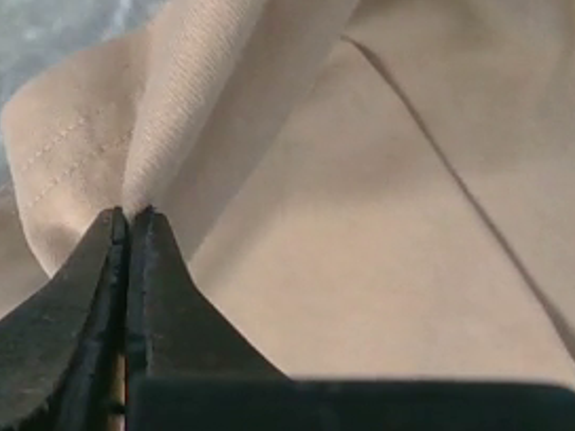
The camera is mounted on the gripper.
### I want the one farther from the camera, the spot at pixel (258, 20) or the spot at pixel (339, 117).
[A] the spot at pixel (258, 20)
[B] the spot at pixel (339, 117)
[B] the spot at pixel (339, 117)

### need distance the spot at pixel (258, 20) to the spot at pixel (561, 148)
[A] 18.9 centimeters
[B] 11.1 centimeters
[B] 11.1 centimeters

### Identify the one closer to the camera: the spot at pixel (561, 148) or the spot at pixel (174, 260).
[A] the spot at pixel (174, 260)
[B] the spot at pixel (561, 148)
[A] the spot at pixel (174, 260)

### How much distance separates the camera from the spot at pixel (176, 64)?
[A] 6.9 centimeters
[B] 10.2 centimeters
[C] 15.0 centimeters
[C] 15.0 centimeters

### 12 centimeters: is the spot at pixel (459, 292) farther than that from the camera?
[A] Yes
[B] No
[A] Yes

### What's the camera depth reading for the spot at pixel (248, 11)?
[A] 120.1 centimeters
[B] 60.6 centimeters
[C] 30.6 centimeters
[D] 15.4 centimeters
[D] 15.4 centimeters

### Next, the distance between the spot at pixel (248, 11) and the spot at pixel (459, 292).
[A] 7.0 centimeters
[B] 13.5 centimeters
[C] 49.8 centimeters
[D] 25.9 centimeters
[B] 13.5 centimeters

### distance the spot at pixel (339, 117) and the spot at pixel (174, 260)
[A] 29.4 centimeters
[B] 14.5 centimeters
[B] 14.5 centimeters

